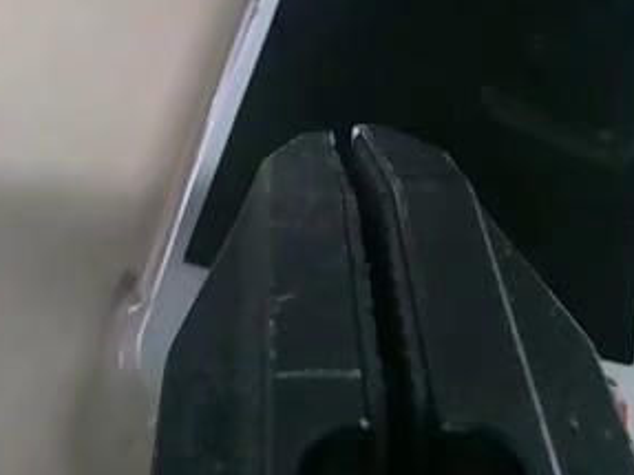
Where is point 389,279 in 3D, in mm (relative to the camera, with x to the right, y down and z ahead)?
(6, 3, 69)

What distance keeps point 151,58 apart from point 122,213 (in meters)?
0.025

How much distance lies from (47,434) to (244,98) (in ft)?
0.166

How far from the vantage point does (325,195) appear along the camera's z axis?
0.265 ft

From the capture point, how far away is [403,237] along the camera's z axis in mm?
72

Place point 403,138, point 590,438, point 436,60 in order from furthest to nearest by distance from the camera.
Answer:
point 436,60 → point 403,138 → point 590,438

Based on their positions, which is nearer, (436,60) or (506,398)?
(506,398)

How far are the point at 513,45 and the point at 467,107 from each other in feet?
0.042

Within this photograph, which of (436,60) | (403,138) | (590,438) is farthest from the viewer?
(436,60)

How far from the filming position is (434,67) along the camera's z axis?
0.122 m

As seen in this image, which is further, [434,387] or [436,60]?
[436,60]

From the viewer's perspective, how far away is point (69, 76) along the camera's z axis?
0.123 m

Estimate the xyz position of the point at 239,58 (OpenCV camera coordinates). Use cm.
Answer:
(-1.1, -2.6, 12.4)

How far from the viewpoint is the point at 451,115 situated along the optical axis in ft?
0.390

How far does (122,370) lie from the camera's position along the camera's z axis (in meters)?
0.105

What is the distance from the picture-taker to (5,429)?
0.335ft

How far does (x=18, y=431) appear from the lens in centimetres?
10.2

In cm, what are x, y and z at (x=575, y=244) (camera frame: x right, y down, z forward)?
(3.2, 0.1, 11.3)

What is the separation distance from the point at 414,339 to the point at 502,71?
68mm

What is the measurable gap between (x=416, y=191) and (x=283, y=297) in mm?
18

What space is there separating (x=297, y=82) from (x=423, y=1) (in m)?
0.023

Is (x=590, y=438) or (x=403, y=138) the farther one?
(x=403, y=138)

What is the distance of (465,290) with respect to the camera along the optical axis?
0.068m
